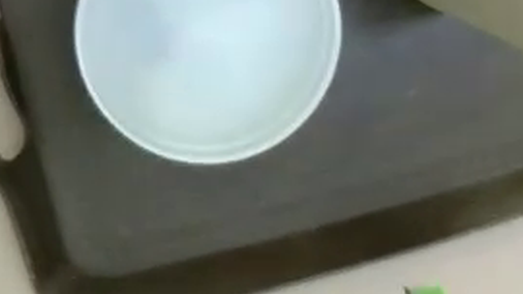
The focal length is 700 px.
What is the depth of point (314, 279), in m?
0.426
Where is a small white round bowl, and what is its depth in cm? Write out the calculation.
Pixel: (208, 4)
Endpoints: (74, 30), (339, 30)
Size in the image = 339 − 74 = 265 px
Actual size ≈ 13.1 cm
Distance from the camera = focal length × actual size ÷ size in the image = 700 × 13.1 ÷ 265 = 34.6 cm
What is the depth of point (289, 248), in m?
0.404
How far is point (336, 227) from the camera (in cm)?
41.3
